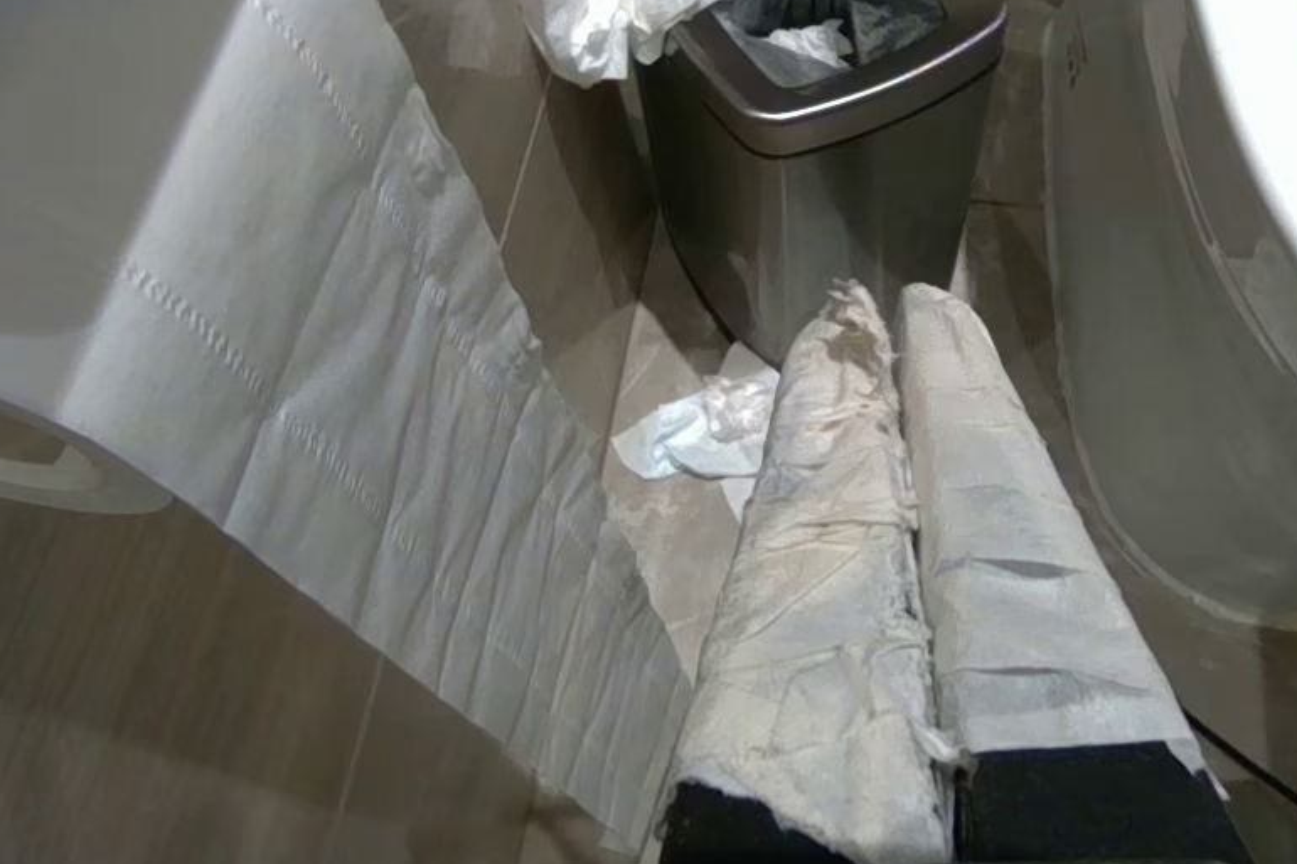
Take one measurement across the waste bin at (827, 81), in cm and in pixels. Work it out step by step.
Actual size: about 21.6 cm
Edge pixels: (646, 115), (1001, 50)
Size in pixels = sqrt((1001 - 646)^2 + (115 - 50)^2) = 361 px
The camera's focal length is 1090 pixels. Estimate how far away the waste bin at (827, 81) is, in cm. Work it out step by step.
Depth = focal length * actual size / size in pixels = 1090 * 21.6 / 361 = 65.2 cm
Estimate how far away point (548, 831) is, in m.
0.68
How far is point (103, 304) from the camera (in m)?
0.15
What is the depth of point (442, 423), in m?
0.25
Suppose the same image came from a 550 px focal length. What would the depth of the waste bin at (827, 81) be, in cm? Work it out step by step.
Depth = focal length * actual size / size in pixels = 550 * 21.6 / 361 = 32.9 cm
